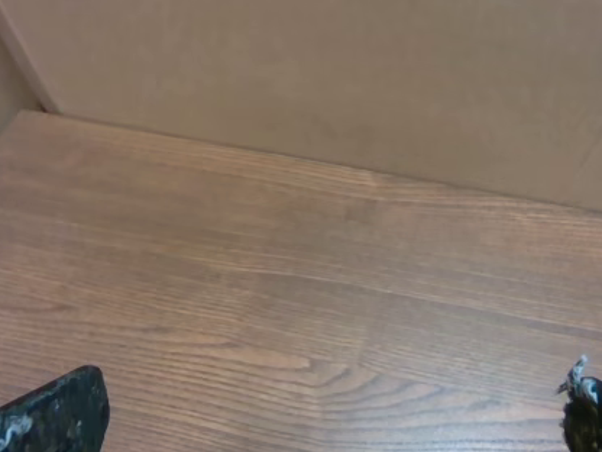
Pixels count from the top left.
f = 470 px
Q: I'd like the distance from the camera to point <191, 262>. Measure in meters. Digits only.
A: 0.538
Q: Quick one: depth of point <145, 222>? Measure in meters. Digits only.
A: 0.571
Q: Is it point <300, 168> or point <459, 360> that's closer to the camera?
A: point <459, 360>
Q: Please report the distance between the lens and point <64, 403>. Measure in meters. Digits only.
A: 0.085
